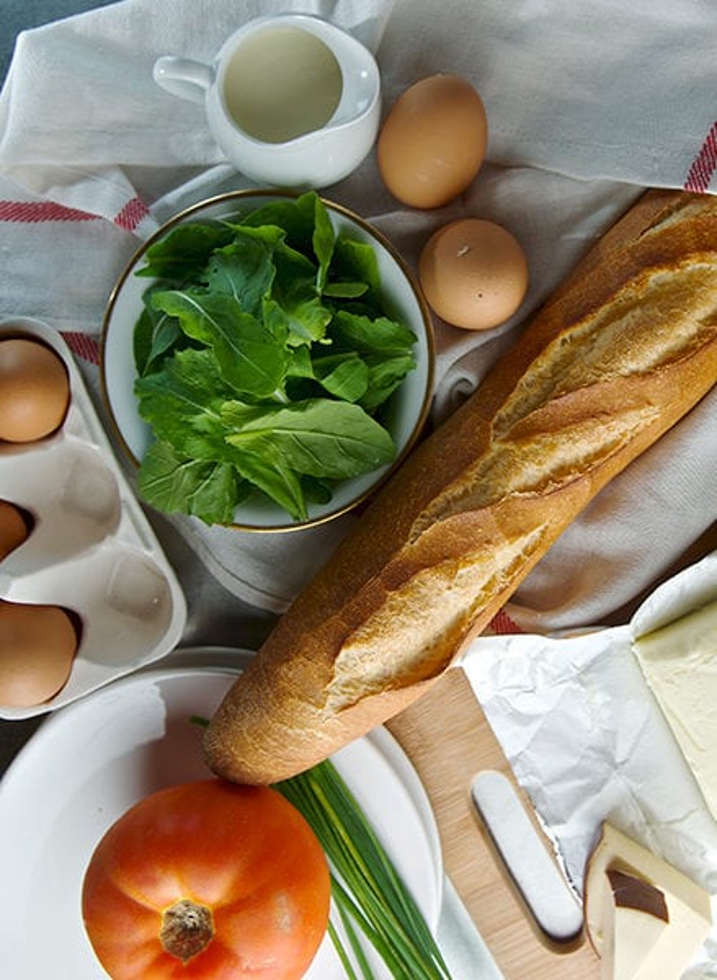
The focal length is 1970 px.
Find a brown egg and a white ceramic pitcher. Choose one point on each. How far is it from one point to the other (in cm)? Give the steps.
Brown egg: at (433, 141), depth ≈ 79.7 cm
White ceramic pitcher: at (285, 98), depth ≈ 81.0 cm
Offset in the image plane ≈ 6.4 cm
Depth offset = 81.0 - 79.7 = 1.3 cm
Straight-line distance = √(offset in the image plane² + depth offset²) = √(6.4² + 1.3²) = 6.5 cm
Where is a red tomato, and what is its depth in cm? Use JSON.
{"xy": [206, 887], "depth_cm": 79.8}
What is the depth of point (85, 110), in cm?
84.0
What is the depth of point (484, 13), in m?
0.84
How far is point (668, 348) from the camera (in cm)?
79.9
